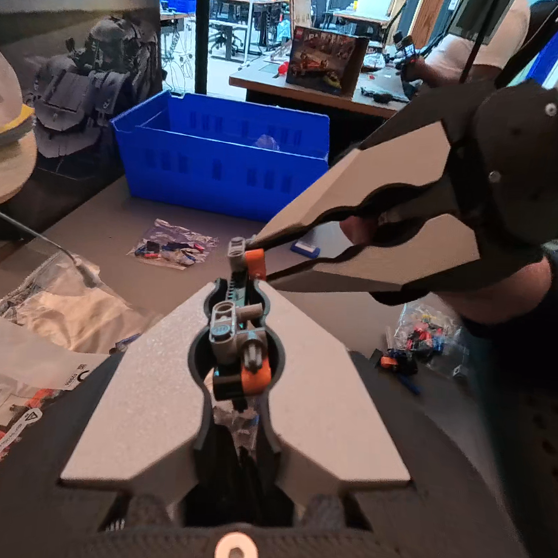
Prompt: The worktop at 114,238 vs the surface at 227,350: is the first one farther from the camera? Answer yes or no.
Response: yes

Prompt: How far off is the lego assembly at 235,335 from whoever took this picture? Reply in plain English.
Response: 9.6 centimetres, roughly.

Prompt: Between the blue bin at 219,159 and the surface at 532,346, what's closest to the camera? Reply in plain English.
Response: The surface at 532,346 is nearer.

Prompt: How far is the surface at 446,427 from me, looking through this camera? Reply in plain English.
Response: Approximately 29.0 centimetres.

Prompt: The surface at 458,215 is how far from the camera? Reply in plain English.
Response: Its depth is about 18.1 centimetres.

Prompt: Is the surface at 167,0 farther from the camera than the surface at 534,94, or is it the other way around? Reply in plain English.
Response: The surface at 167,0 is more distant.

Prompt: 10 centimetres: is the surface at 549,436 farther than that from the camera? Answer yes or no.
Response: yes

